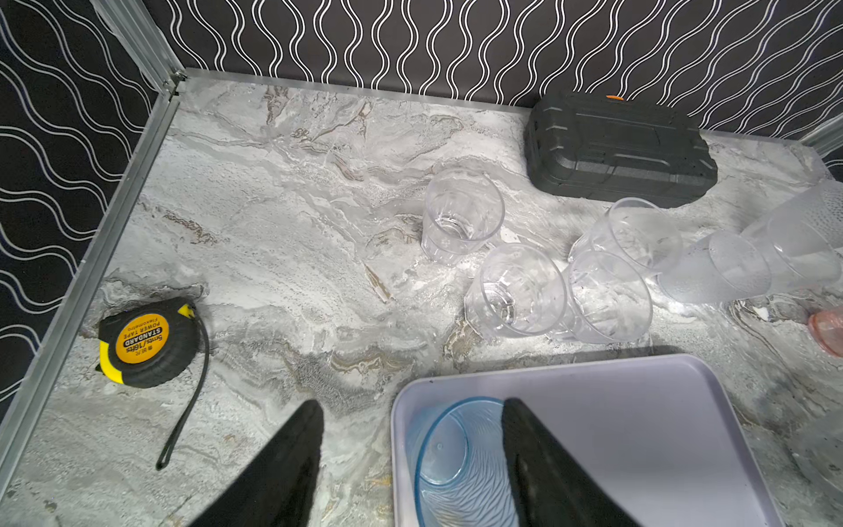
(1) how far should the hand go to the side and up or down to be in front of the ribbed blue tumbler at 455,465
(Unit: cm)
Solution: right by 3.8 cm, down by 20.9 cm
(2) How far ahead of the fingertips, along the gripper's axis, is the ribbed blue tumbler at 455,465, in cm?
Solution: 10.0 cm
